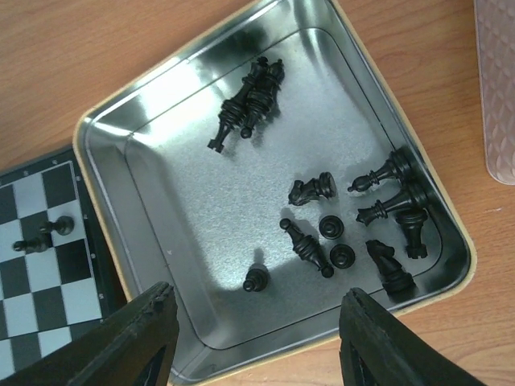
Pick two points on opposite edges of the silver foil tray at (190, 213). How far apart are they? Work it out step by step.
Physical size ≈ 18.5 cm
Edge pixels: (183, 48), (333, 334)
Size in the image = √((333 - 183)² + (334 - 48)²) = 323 px
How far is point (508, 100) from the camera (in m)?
0.158
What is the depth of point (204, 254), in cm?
23.5
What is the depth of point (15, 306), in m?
0.263
